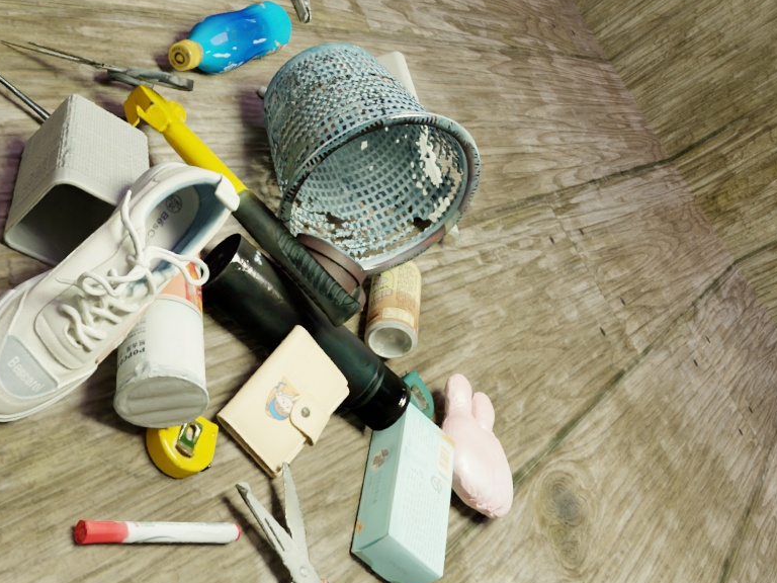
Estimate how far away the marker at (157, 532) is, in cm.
69.2
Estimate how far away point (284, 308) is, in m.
0.874
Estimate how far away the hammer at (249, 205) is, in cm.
86.4
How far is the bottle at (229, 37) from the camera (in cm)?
106.7
